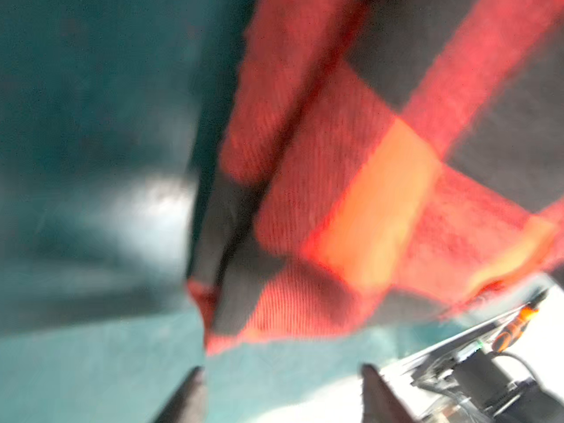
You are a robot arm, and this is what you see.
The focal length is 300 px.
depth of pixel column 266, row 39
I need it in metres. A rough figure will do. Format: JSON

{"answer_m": 0.06}

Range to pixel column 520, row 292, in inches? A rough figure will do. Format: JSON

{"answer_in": 16}

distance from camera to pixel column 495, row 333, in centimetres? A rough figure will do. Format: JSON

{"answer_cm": 49}

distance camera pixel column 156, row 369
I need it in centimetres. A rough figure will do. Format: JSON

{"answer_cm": 12}

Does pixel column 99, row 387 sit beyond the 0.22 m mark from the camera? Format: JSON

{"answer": false}

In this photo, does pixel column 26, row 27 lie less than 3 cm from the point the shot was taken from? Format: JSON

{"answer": false}

